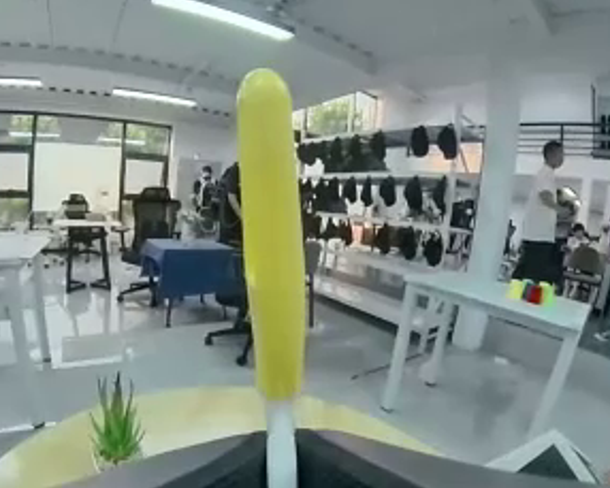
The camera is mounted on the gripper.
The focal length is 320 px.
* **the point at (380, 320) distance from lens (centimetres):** 319
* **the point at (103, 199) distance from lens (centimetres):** 474
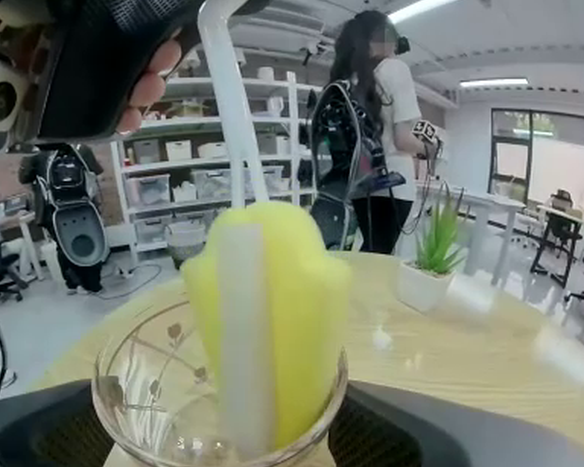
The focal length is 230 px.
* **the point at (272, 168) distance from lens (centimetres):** 257
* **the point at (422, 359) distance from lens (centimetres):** 18
